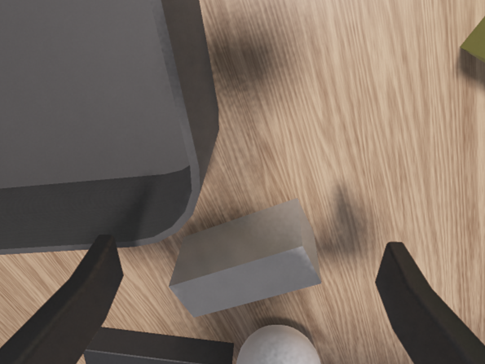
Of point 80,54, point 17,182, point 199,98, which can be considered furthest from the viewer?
point 17,182

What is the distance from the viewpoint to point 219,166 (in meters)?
0.23

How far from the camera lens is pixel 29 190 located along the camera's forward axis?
0.23 m

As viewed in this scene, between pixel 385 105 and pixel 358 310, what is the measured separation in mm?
171

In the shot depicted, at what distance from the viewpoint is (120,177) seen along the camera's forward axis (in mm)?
230

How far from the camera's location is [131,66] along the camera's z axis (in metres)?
0.19

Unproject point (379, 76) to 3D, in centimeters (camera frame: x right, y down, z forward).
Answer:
(7.3, -5.5, 19.0)

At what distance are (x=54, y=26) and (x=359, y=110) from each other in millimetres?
168

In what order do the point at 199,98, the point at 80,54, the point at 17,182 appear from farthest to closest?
the point at 17,182 > the point at 80,54 > the point at 199,98

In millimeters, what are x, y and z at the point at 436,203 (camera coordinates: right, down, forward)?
(124, 14, 229)

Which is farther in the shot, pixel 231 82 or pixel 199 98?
pixel 231 82

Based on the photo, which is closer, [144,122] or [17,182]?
[144,122]

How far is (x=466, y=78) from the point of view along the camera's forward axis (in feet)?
0.61

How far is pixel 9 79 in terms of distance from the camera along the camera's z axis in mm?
201

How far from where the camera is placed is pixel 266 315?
0.973 feet

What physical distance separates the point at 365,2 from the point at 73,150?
0.18 metres

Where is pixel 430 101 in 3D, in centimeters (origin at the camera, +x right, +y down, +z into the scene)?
(10.1, -4.4, 19.5)

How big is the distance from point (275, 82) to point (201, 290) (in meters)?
0.13

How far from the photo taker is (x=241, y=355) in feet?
0.90

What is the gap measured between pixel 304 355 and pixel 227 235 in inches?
4.34

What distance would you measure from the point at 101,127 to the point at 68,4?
66mm

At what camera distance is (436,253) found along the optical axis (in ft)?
0.82
